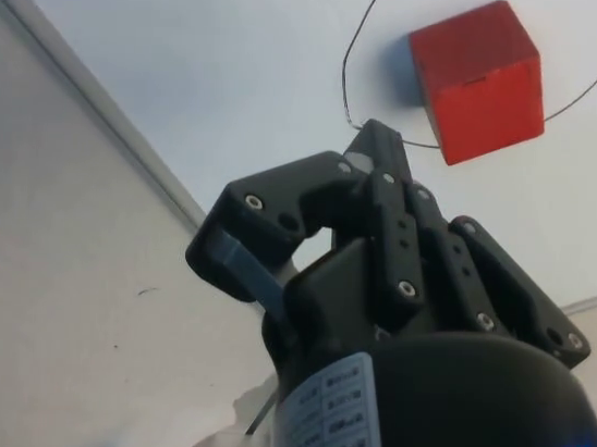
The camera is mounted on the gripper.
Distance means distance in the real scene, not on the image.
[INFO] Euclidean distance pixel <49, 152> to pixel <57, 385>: 10.4 in.
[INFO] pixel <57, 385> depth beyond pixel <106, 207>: 5.7 in.
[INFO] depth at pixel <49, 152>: 15.2 in.
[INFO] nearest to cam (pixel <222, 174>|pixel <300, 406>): Pixel <300, 406>.
